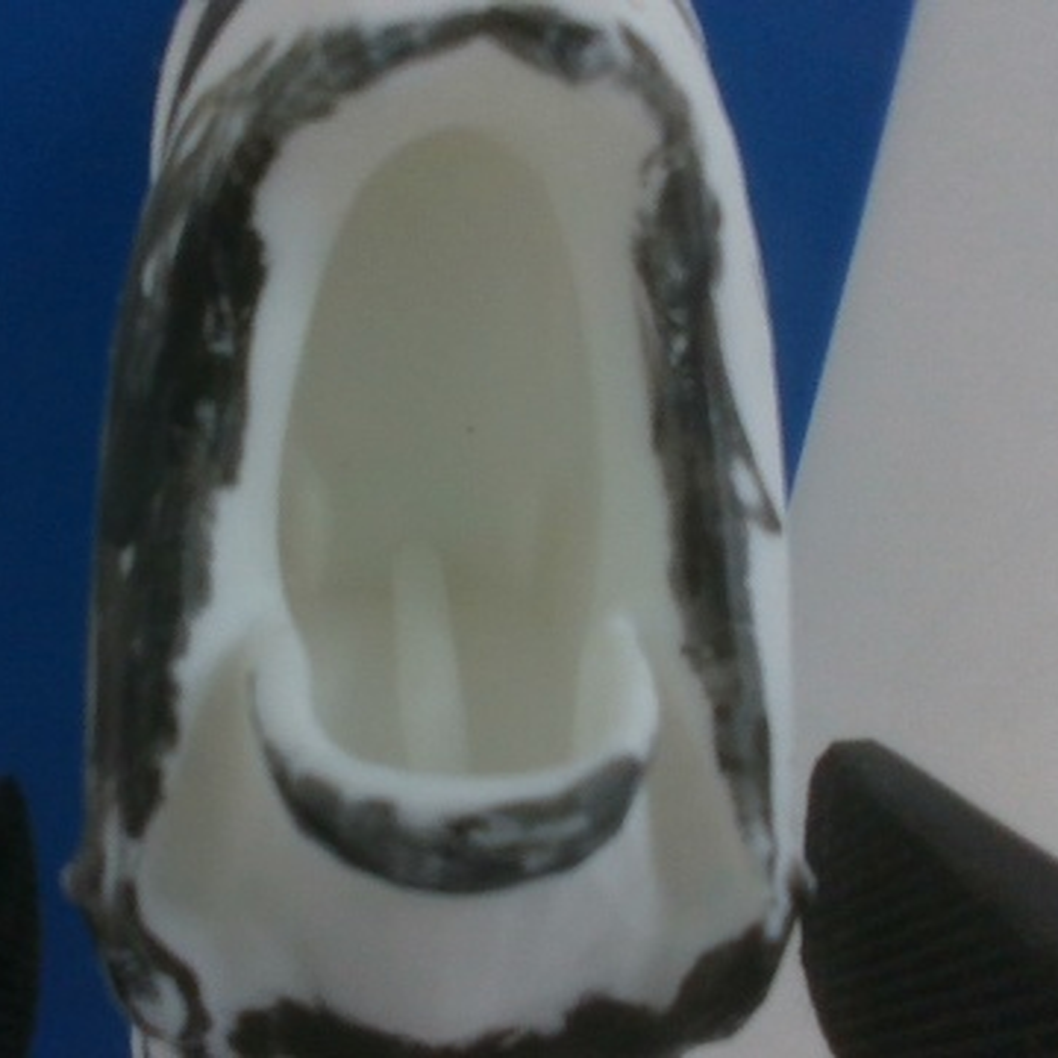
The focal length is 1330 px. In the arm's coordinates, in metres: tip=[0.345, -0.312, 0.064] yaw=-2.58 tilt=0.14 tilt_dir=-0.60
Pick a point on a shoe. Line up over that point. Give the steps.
Shoe: at (439, 530)
Spot straight below the gripper: (445, 725)
Error right in the image ≈ 0.001 m
Error up in the image ≈ 0.034 m
Image right, in the arm's axes = (cos(yaw), sin(yaw)) = (cos(-2.58), sin(-2.58)) = (-0.846, -0.533)
Image up, in the arm's axes = (-sin(yaw), cos(yaw)) = (0.533, -0.846)
Move = error right × image right + error up × image up = 0.001 × (-0.846, -0.533) + 0.034 × (0.533, -0.846) = (0.017, -0.029) m
New position = tip + move = (0.345, -0.312) + (0.017, -0.029) = (0.362, -0.341) m
Length of the move = √(0.017² + (-0.029)²) = 0.034 m
Lined up to begin with (within 0.02 m)? 0.034 ≥ 0.02, so no
